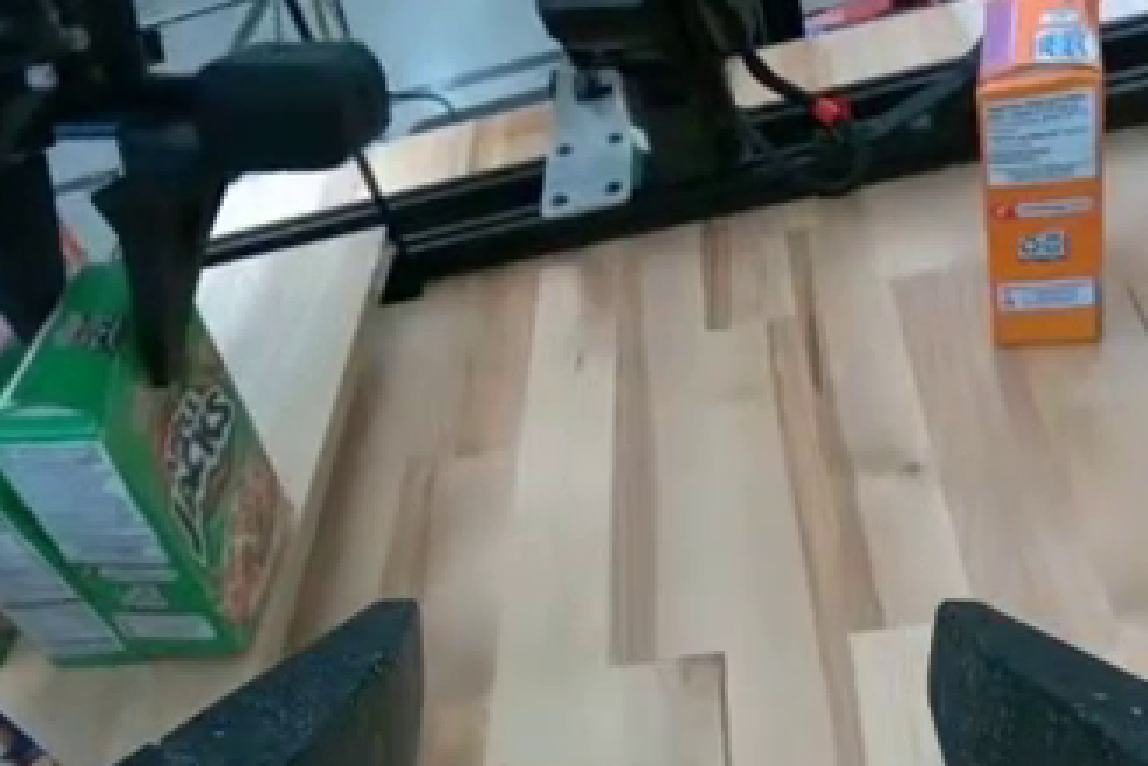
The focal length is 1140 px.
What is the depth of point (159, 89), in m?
0.311
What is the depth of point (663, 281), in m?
0.579
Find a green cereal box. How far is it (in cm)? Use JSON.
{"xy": [134, 463], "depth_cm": 35.5}
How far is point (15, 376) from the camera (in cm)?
34.3
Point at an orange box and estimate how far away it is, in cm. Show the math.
Position in the image: (1044, 50)
Opposite edges: (985, 162), (1100, 162)
Size in the image = 1100 - 985 = 115 px
True size ≈ 4.0 cm
Depth = focal length × true size / size in the image = 1140 × 4.0 / 115 = 39.7 cm
